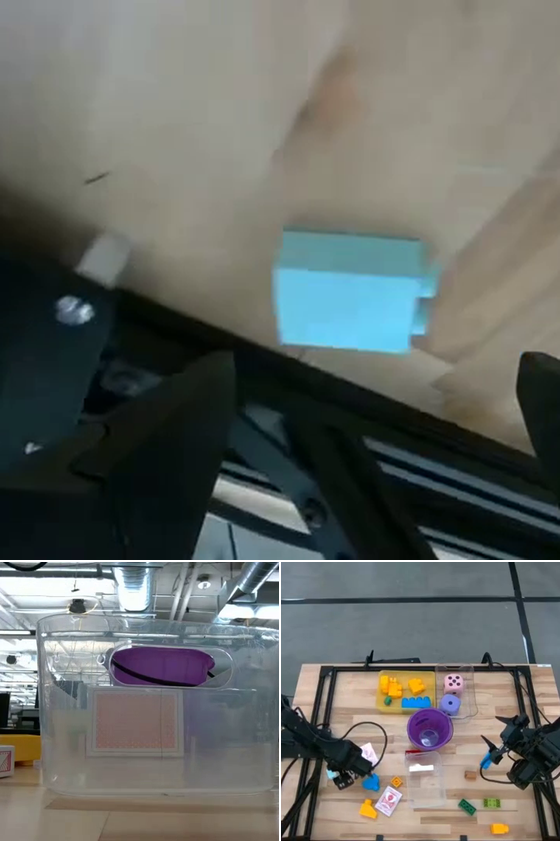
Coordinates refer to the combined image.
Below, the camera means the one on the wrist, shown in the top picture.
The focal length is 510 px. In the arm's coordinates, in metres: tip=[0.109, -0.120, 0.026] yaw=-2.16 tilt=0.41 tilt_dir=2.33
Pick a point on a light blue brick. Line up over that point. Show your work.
Light blue brick: at (352, 291)
Going straight down, the gripper lands at: (386, 269)
Gap right in the picture ≈ -0.009 m
Gap up in the picture ≈ -0.007 m
Picture right, in the arm's axes = (cos(yaw), sin(yaw)) = (cos(-2.16), sin(-2.16)) = (-0.556, -0.831)
Picture up, in the arm's axes = (-sin(yaw), cos(yaw)) = (0.831, -0.556)
Move = gap right × picture right + gap up × picture up = -0.009 × (-0.556, -0.831) + (-0.007) × (0.831, -0.556) = (-0.001, 0.011) m
Goal = tip + move = (0.109, -0.120) + (-0.001, 0.011) = (0.108, -0.109) m
Length of the move = √((-0.001)² + 0.011²) = 0.011 m
Lined up before moving (within 0.02 m)? 0.011 < 0.02, so yes
